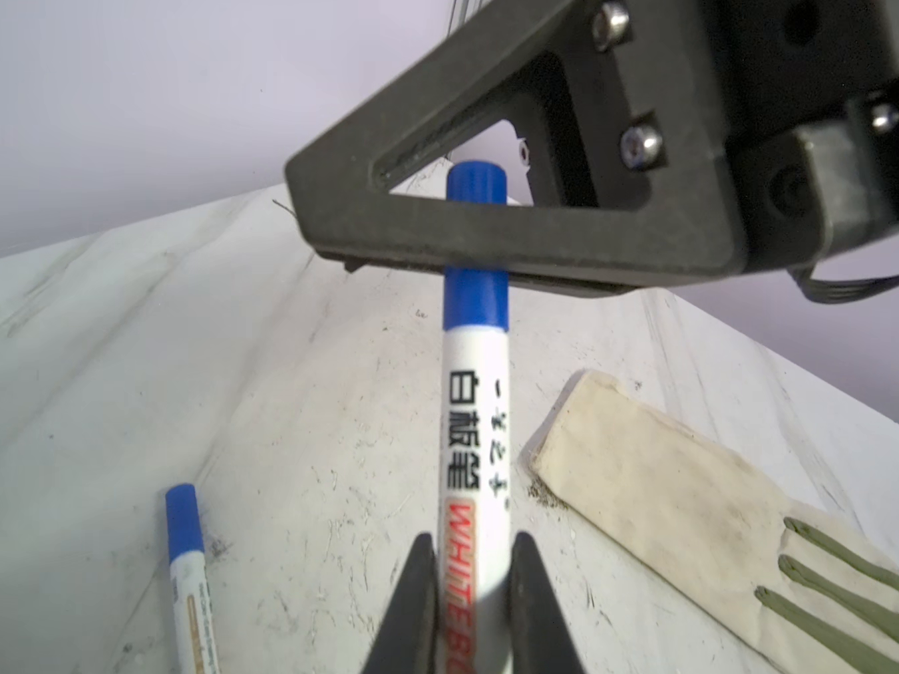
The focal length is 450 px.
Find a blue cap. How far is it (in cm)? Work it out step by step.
Position in the image: (182, 501)
Edge pixels: (182, 484), (186, 552)
Size in pixels = √((186 − 182)² + (552 − 484)²) = 68 px
True size ≈ 3.1 cm
Distance from the camera = focal length × true size ÷ size in pixels = 450 × 3.1 ÷ 68 = 20.5 cm
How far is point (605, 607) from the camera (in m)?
0.25
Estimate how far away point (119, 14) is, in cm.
31.7
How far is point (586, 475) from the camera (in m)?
0.30
